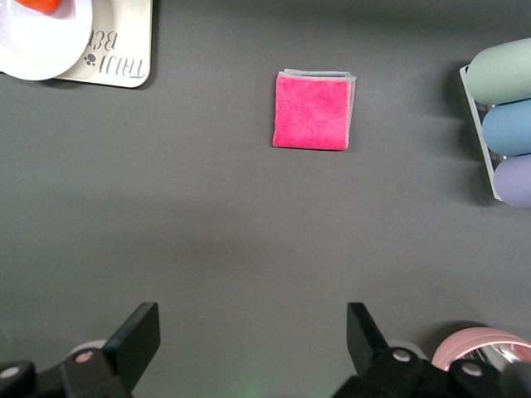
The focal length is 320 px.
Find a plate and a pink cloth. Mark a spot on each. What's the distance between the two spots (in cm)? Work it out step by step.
Plate: at (41, 45), depth ≈ 53.5 cm
Pink cloth: at (314, 101), depth ≈ 50.2 cm
Offset across the image ≈ 46.5 cm
Depth offset = 53.5 - 50.2 = 3.3 cm
Straight-line distance = sqrt(offset across the image^2 + depth offset^2) = sqrt(46.5^2 + 3.3^2) = 46.6 cm
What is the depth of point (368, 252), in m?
0.565
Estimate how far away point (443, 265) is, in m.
0.558
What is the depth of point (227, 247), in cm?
58.7
